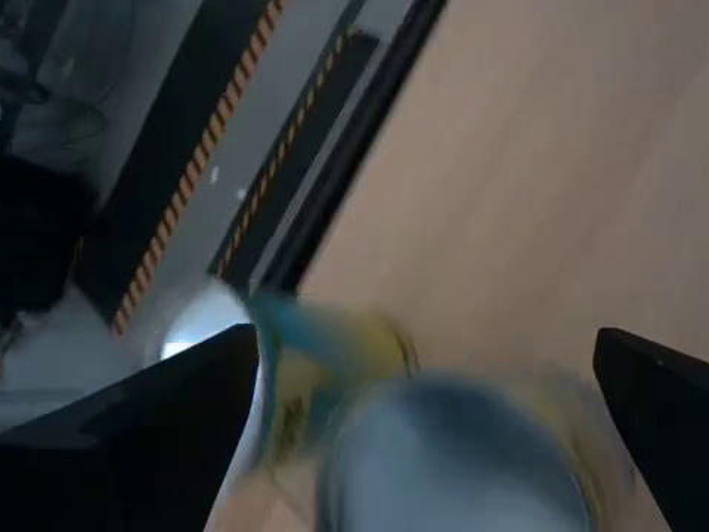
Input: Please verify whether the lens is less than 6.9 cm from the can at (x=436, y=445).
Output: No.
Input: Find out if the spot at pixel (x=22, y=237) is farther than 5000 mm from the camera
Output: No.
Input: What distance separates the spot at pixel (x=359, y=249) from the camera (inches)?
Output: 9.7
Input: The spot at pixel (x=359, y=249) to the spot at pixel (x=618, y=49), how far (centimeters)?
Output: 14.5
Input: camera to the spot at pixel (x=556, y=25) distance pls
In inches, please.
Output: 8.1
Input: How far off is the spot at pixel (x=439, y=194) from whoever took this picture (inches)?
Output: 8.9
